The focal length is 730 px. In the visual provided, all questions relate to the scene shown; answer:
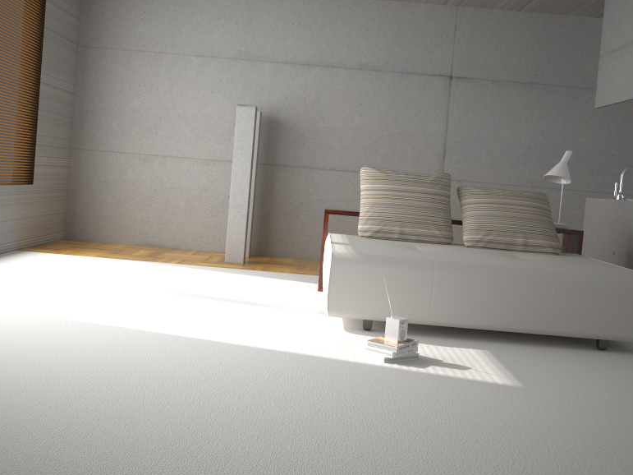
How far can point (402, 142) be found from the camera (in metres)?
8.60

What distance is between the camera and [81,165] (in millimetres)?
8648

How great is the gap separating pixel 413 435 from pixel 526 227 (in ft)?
11.2

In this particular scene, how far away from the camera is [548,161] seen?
28.2 ft

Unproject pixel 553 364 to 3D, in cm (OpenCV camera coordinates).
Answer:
(140, 75, 432)

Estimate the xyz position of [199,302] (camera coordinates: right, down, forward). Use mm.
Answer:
(-857, 474, 5325)

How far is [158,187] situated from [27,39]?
2.17m

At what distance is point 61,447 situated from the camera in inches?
97.8

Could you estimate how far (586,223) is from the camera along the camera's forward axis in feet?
25.2

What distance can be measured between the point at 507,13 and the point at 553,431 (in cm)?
652

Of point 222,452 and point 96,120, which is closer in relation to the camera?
point 222,452

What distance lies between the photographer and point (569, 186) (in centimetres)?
863

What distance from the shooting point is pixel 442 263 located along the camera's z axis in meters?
4.73

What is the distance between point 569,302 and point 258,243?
15.2 feet

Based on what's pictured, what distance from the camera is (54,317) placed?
444cm

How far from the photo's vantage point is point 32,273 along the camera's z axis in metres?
6.02

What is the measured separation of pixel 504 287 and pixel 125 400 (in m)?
2.65

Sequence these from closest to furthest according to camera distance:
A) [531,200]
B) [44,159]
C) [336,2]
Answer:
1. [531,200]
2. [44,159]
3. [336,2]

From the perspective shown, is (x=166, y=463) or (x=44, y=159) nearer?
(x=166, y=463)

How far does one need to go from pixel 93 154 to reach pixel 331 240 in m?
4.33

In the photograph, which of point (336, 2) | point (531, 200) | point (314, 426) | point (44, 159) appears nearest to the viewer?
point (314, 426)

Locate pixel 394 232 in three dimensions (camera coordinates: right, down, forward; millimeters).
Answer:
(639, -45, 5946)

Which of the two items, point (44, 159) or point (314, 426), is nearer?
point (314, 426)
